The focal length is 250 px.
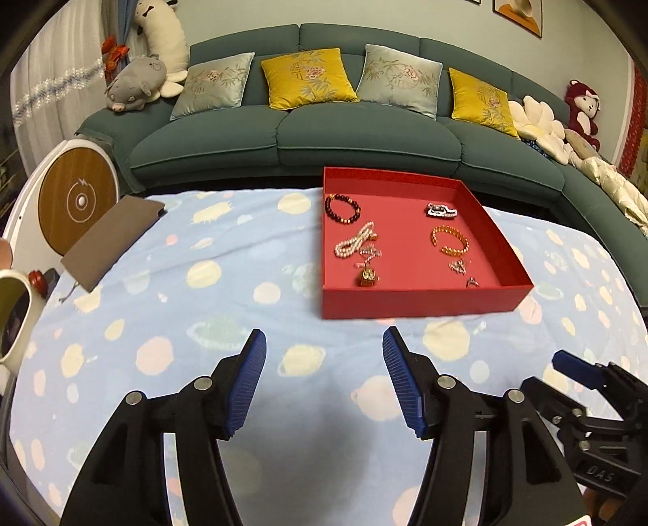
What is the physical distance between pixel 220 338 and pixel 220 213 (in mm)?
216

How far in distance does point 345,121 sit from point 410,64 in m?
0.599

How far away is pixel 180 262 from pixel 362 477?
1.024 ft

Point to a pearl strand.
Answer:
[354,244]

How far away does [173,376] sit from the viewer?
7.49 inches

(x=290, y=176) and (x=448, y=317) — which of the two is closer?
(x=448, y=317)

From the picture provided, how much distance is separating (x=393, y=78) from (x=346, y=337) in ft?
4.092

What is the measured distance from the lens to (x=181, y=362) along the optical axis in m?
0.201

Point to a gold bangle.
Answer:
(450, 242)

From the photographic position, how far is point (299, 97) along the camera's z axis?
930mm

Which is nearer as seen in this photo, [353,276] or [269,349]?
[269,349]

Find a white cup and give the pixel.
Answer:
(12, 316)

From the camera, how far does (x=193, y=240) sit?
316mm

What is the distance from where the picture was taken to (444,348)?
0.219 meters

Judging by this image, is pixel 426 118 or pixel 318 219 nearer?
pixel 318 219

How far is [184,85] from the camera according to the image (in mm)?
948

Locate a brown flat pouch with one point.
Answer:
(111,240)

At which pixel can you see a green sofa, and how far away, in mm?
(344,134), 781 mm

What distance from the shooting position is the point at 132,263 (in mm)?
286

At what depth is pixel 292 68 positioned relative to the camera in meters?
0.903

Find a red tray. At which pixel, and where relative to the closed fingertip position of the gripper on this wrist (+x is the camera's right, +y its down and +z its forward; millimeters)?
[417,302], offset (85, -7, 89)

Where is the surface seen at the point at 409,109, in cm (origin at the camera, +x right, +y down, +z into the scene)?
(40.7, -78.9, 98.0)

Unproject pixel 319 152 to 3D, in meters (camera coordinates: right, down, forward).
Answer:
(-0.020, -0.417, 0.810)
